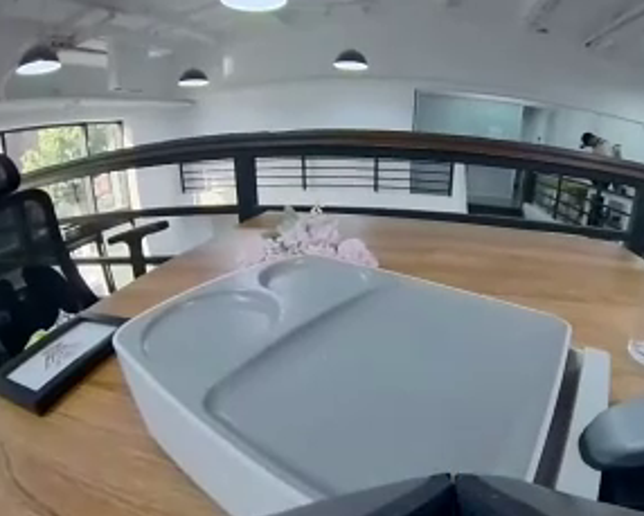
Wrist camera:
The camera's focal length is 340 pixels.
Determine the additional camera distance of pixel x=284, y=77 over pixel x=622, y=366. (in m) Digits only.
5.254
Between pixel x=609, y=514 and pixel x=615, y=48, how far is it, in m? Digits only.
6.631
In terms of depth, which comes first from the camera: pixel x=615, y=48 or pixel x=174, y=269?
pixel x=174, y=269
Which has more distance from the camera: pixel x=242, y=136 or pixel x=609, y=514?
pixel x=242, y=136
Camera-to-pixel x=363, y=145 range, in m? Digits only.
0.967
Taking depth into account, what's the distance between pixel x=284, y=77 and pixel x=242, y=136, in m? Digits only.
5.090
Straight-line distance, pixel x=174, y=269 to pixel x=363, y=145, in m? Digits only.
0.614
